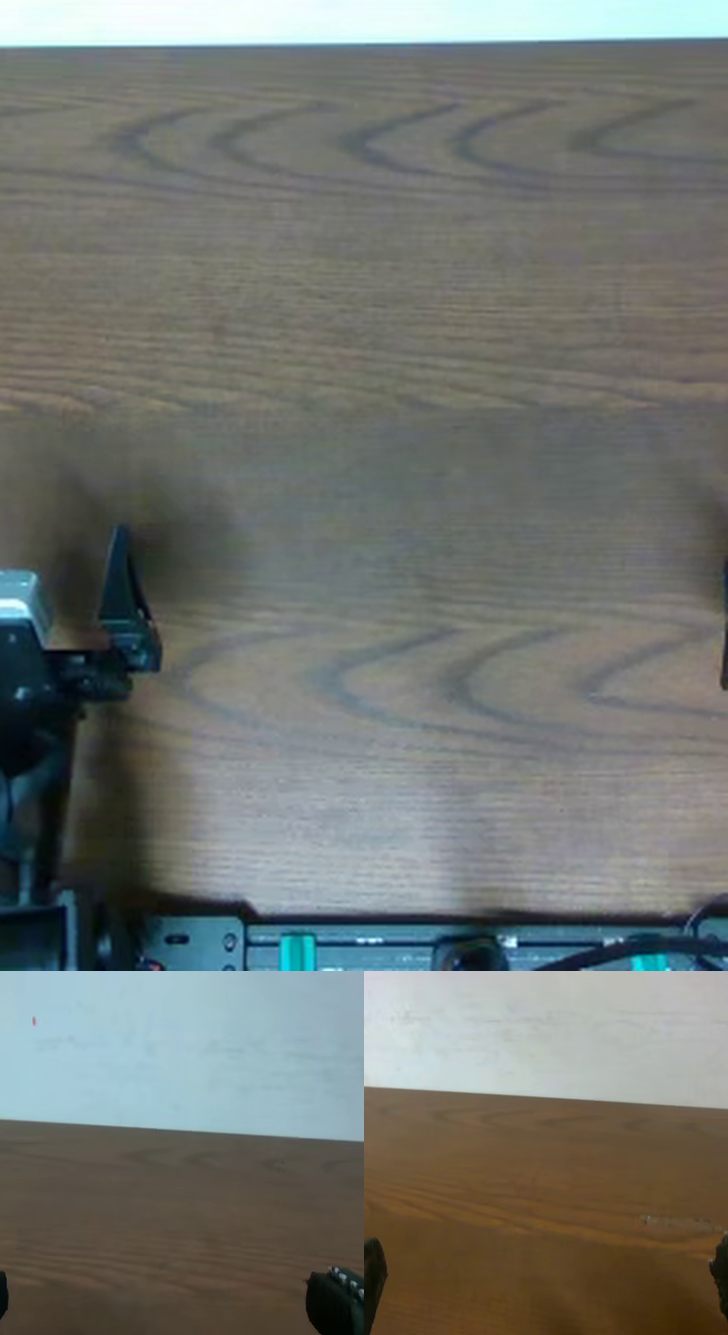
Operator: In this picture, how far from the camera is the white wall at x=168, y=1037? Tell me briefly.
Robot: Around 0.561 metres.
Operator: Distance from the white wall at x=168, y=1037 to pixel x=63, y=1129? Tell me briefly.
Robot: Estimated: 0.228 metres.
Operator: Give the range difference of pixel x=246, y=1099 relative to pixel x=121, y=1273. Tell me briefly.
Robot: My estimate is 0.280 metres.
Operator: Could you figure out which of pixel x=36, y=1093 and pixel x=340, y=1216 is farther away? Tell me briefly.
Robot: Pixel x=36, y=1093, I'd say.
Operator: how far is pixel x=121, y=1273 from pixel x=246, y=1099 in real life
Tell me briefly.
Robot: They're about 0.382 metres apart.
Operator: Tell me whether pixel x=322, y=1197 is closer to the camera than pixel x=42, y=1075. (yes/no)
Robot: yes
Operator: Please determine how far apart pixel x=340, y=1216 and pixel x=42, y=1075 are. Tell me briefly.
Robot: Close to 0.483 metres.
Operator: What's the camera depth reading for pixel x=63, y=1129? Tell me briefly.
Robot: 0.598 metres or so.
